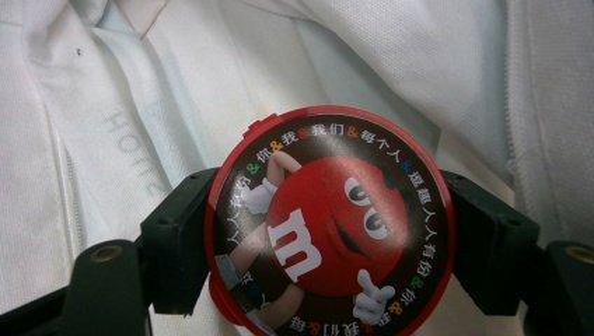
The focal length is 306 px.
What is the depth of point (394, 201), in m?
0.077
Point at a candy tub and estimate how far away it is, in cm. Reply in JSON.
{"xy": [329, 225], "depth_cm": 7.5}
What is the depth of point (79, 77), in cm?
14.0
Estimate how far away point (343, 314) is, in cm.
7.3
